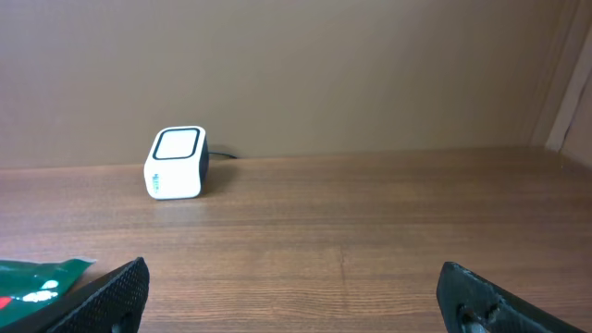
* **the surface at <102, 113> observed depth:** 23.4 in
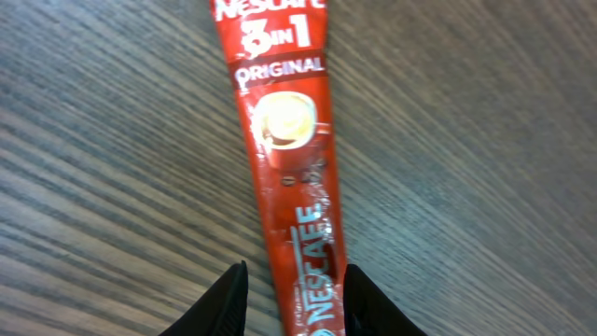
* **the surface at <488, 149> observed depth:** 4.6 in
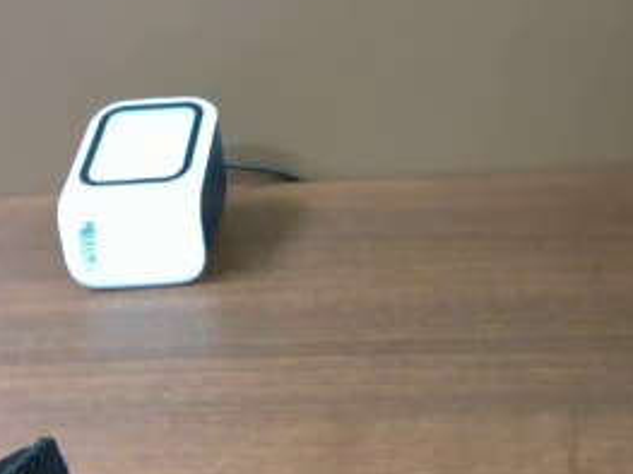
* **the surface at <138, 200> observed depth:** 20.0 in
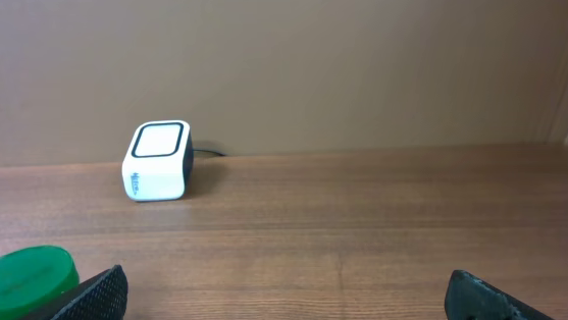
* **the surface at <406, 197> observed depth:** 19.0 in
